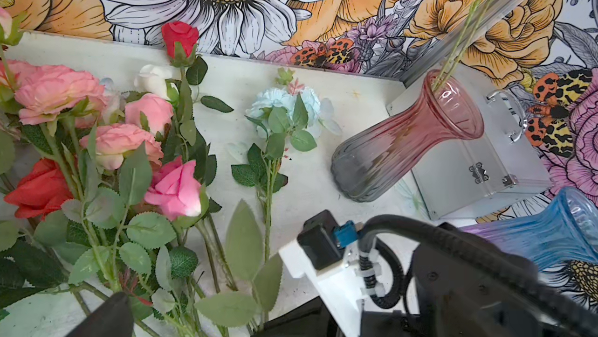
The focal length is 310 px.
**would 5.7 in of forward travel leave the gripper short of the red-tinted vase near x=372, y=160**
Yes.

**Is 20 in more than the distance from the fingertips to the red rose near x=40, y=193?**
Yes.

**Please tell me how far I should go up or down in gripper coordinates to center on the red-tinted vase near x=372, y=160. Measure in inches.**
Down 6 in.

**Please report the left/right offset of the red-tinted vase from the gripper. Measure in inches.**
Right 5 in.

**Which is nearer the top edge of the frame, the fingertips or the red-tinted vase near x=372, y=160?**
The red-tinted vase near x=372, y=160.

